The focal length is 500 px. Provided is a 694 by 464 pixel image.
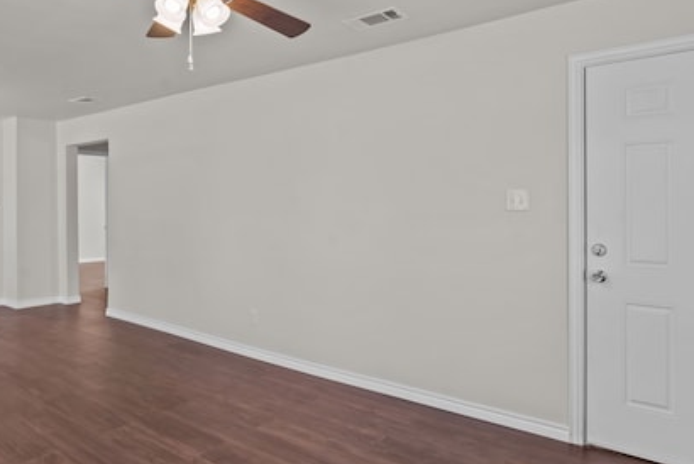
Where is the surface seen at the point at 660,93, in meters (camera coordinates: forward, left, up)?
(2.74, -1.61, 0.72)

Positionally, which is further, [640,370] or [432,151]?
[432,151]

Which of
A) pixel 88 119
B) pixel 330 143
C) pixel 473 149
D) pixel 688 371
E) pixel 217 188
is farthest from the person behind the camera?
pixel 88 119

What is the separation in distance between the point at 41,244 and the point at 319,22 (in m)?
5.44

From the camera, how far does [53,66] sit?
386cm

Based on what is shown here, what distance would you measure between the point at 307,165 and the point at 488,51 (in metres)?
1.60

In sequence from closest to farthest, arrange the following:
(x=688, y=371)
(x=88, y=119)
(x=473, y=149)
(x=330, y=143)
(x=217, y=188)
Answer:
(x=688, y=371), (x=473, y=149), (x=330, y=143), (x=217, y=188), (x=88, y=119)

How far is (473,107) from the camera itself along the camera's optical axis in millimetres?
3240

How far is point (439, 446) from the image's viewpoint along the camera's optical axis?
2.96 m

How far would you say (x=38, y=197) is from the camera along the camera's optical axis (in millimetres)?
6434

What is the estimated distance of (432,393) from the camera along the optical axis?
3.51m

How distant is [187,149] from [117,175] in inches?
52.5

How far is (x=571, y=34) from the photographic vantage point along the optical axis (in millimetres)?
2927

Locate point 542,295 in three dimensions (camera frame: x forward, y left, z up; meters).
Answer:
(3.09, -1.13, -0.36)

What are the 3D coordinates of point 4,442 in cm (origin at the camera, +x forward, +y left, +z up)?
(277, 196, -120)

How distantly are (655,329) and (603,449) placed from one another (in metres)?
0.74

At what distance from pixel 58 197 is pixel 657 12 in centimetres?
678

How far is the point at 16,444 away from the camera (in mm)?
2756

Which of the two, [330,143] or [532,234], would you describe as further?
[330,143]

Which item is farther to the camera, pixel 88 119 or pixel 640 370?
pixel 88 119

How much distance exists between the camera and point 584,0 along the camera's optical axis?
2876 mm

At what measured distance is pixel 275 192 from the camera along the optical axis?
427 cm

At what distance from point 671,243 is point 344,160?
2087 millimetres
